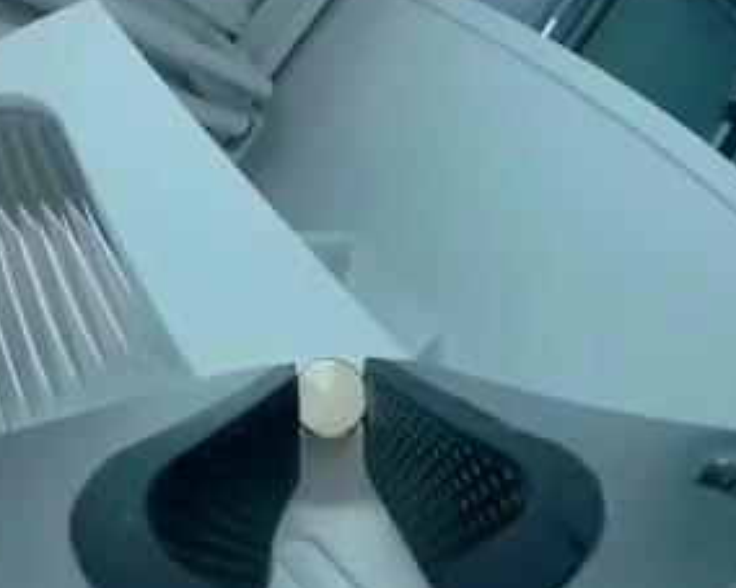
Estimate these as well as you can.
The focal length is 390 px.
distance camera the spot at [535, 3]
Approximately 1.31 metres
How much extra distance from the camera does the spot at [307, 29] have compared with the spot @ [330, 397]?
Approximately 1.22 metres
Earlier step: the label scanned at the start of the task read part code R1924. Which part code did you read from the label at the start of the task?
The part code on the label was R1924.
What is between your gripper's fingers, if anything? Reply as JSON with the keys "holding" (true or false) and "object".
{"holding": true, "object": "small round cream-coloured object"}
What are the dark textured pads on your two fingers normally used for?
They are used to grip objects securely without letting them slip.
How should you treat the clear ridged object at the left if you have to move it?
Gently, without squeezing hard
